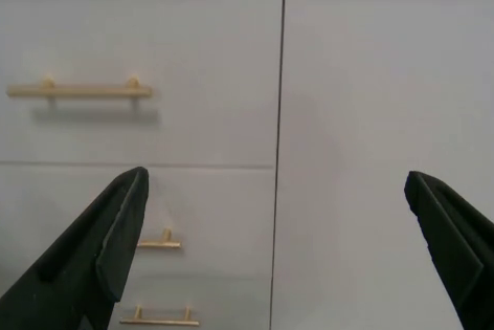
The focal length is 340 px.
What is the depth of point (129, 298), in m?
0.589
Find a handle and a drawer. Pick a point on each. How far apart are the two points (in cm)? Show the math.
Handle: at (48, 90), depth ≈ 31.4 cm
Drawer: at (197, 47), depth ≈ 30.2 cm
Difference in the image plane ≈ 14.4 cm
Depth difference = 31.4 - 30.2 = 1.2 cm
Straight-line distance = √(difference in the image plane² + depth difference²) = √(14.4² + 1.2²) = 14.4 cm
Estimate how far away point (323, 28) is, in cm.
28.8
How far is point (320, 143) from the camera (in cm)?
36.6
